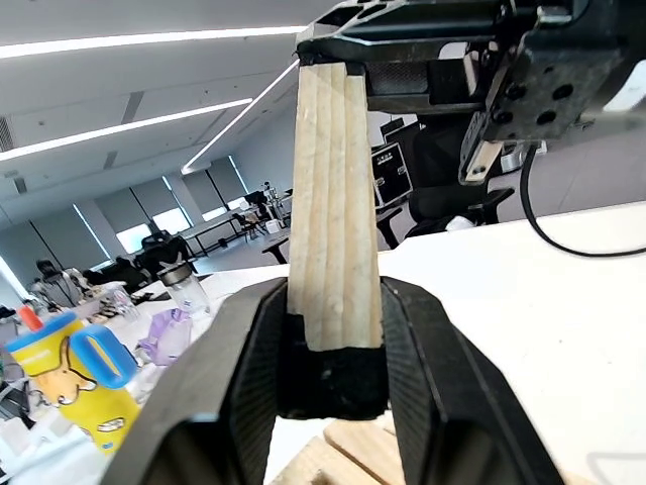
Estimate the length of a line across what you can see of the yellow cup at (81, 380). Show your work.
Actual size ≈ 11.6 cm
Opposite edges: (53, 404), (122, 346)
Apparent size = √((122 - 53)² + (404 - 346)²) = 90 px
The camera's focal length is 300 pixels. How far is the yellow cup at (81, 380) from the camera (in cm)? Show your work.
Depth = focal length × actual size / apparent size = 300 × 11.6 / 90 = 38.7 cm
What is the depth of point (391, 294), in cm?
7.9
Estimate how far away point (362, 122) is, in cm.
11.7
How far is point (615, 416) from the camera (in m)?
0.223
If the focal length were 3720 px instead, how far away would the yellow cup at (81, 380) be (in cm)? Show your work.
Depth = focal length × actual size / apparent size = 3720 × 11.6 / 90 = 479.5 cm
